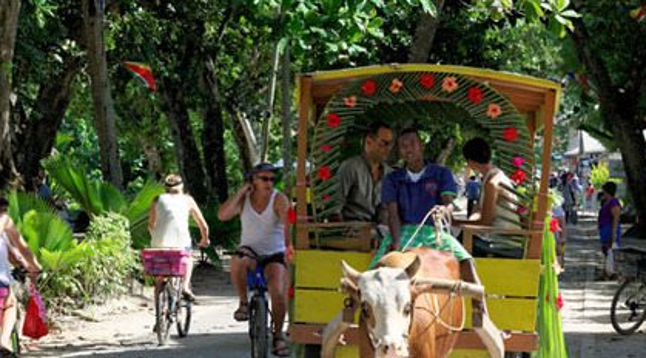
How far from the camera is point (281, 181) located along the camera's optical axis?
3003 cm

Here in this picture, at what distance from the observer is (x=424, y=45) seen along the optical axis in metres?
29.9

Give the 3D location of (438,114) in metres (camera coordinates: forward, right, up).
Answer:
(12.69, 0.93, 0.51)

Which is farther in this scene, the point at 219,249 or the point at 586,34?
the point at 586,34

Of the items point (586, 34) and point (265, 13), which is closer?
point (265, 13)

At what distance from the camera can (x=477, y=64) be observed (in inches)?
1582

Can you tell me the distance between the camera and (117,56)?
3629 cm

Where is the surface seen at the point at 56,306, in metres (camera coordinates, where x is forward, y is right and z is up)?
(19.94, -3.37, -1.61)

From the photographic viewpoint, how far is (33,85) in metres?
42.6

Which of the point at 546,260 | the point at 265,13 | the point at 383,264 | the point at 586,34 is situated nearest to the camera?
the point at 383,264

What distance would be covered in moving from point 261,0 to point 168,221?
9.51ft

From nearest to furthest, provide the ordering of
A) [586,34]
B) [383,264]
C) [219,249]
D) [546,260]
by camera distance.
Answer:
[383,264] → [546,260] → [219,249] → [586,34]

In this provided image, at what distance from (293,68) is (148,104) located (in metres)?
8.64

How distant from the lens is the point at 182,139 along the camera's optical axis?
1460 inches

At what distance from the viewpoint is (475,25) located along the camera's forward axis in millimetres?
37575

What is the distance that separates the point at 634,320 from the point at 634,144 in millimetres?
23919

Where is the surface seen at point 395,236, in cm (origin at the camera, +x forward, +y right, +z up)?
(1101, 50, -40)

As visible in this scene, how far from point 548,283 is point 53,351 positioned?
7510 mm

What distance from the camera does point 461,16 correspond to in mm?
36575

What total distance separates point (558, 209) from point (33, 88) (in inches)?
691

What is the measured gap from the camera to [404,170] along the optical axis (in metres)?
11.3

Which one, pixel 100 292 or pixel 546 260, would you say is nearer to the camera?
pixel 546 260

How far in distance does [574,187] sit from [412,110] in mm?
47050
